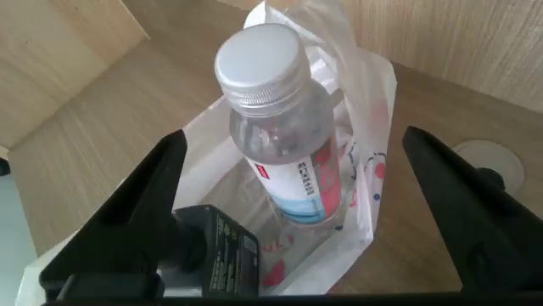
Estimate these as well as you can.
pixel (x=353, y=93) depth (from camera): 225 millimeters.
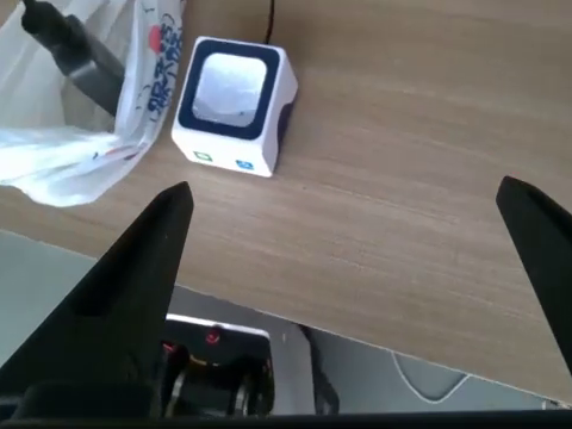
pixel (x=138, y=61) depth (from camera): 380 millimeters.
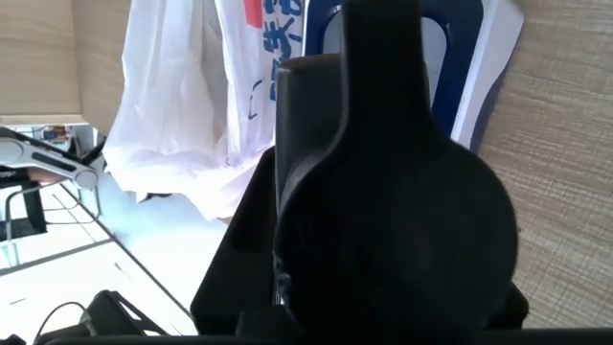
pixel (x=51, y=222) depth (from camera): 2947 millimeters.
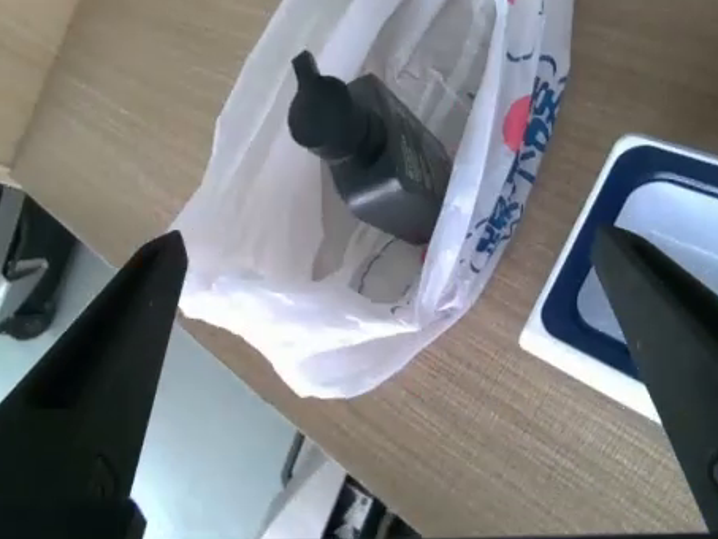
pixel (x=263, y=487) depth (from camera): 1243 millimeters.
